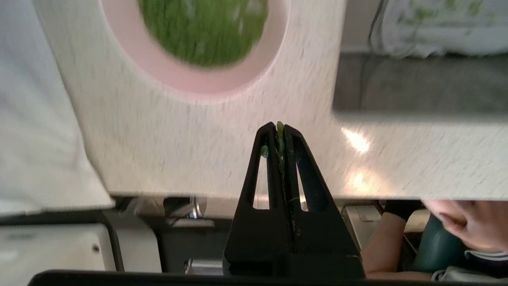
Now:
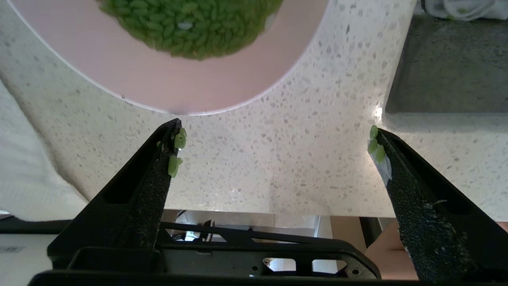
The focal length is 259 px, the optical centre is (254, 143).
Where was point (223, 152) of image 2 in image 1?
[219, 140]
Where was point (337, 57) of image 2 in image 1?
[296, 69]
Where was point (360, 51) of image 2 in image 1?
[310, 67]
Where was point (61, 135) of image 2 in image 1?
[96, 127]
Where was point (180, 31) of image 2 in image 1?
[197, 53]
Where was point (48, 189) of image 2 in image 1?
[74, 175]
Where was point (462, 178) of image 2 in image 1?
[391, 161]
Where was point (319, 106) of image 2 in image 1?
[287, 105]
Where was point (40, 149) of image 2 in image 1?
[76, 139]
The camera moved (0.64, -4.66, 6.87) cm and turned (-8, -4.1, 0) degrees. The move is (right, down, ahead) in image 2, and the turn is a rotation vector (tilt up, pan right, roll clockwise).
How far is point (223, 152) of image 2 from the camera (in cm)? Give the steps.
Same point in image 1: (219, 140)
Lens distortion: small
Corrected for the turn = (219, 140) rotated by (8, 4.1, 0) degrees = (237, 104)
Shift in y = 104 − 152 = -48 px
Pixels from centre = 104 − 143 = -39 px
Depth = (focal length × move down − pixels from centre × move ahead) ÷ shift = (259 × (-4.66) − (-39) × 6.87) ÷ (-48) = (-1206.94 − (-267.93)) ÷ (-48) = -939.01 ÷ (-48) = 19.6 cm
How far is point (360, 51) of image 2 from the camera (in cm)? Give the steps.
Same point in image 1: (310, 67)
Lens distortion: small
Corrected for the turn = (310, 67) rotated by (8, 4.1, 0) degrees = (333, 24)
Shift in x = 333 − 360 = -27 px
Pixels from centre = 333 − 254 = 79 px
Depth = (focal length × move right − pixels from centre × move ahead) ÷ shift = (259 × 0.64 − 79 × 6.87) ÷ (-27) = (165.76 − 542.73) ÷ (-27) = -376.97 ÷ (-27) = 14.0 cm
